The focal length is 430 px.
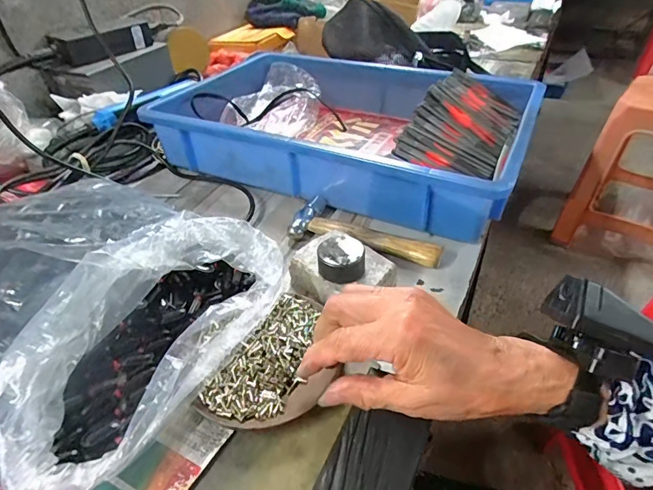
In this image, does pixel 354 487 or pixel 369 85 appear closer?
pixel 354 487

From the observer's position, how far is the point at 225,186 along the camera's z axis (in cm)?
51.6

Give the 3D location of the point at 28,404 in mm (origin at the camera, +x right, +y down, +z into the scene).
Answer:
(-165, 88, 238)

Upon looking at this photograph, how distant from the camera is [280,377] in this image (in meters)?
0.29

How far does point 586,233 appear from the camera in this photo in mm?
1555

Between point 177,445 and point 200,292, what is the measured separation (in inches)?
5.05

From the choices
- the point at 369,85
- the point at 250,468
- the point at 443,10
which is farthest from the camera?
the point at 443,10

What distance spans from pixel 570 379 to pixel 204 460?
0.22 meters

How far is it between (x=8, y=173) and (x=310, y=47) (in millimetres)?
632

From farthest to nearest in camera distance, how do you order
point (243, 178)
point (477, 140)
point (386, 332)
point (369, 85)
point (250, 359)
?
point (369, 85)
point (243, 178)
point (477, 140)
point (250, 359)
point (386, 332)

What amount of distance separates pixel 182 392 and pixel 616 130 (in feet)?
4.41

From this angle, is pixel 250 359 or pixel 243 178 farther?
pixel 243 178

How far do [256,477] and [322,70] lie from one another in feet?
1.94

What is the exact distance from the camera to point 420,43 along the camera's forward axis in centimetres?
76.3

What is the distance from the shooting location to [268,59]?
713 mm

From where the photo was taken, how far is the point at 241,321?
0.32 meters

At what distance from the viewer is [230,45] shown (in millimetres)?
857

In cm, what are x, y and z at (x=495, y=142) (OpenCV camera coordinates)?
(18.5, -11.2, 47.0)

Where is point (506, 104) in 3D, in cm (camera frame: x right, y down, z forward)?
(23.8, -18.6, 56.8)

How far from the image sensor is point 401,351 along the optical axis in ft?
0.76

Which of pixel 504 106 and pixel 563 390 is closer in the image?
pixel 563 390

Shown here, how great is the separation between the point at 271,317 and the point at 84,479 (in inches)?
5.81

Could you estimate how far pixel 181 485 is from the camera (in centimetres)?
25.2
